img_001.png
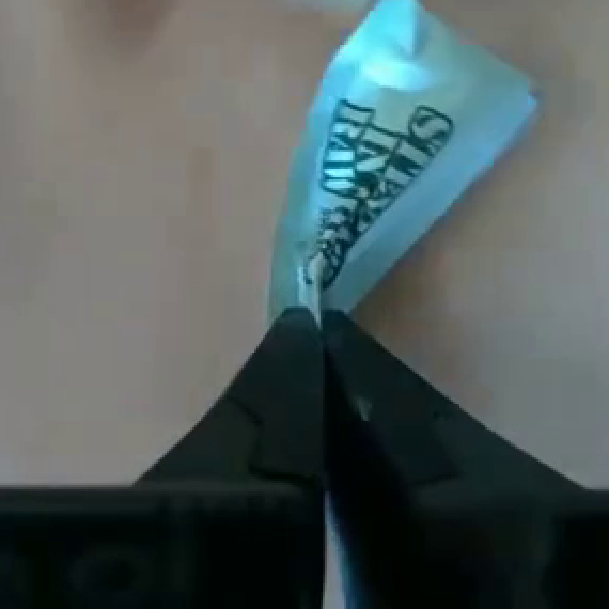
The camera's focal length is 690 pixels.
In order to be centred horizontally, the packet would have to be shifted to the left.
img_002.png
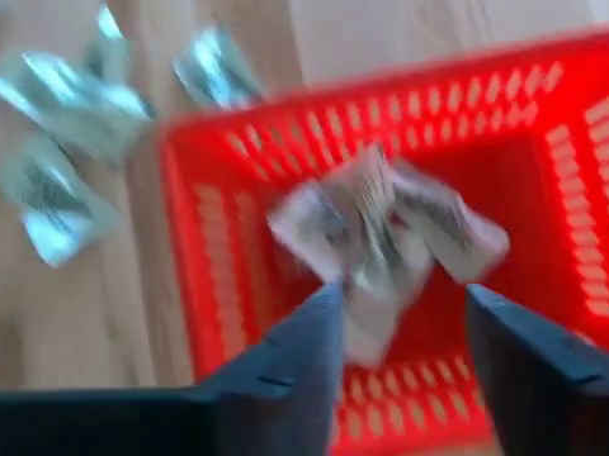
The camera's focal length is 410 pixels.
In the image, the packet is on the left.
